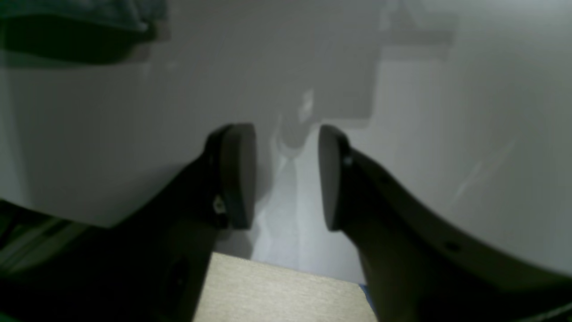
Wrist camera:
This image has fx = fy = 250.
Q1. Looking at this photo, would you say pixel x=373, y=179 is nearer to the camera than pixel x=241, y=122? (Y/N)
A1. Y

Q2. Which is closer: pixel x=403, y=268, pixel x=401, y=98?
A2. pixel x=403, y=268

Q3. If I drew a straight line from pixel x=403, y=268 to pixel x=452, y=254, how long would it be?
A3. 1.5 cm

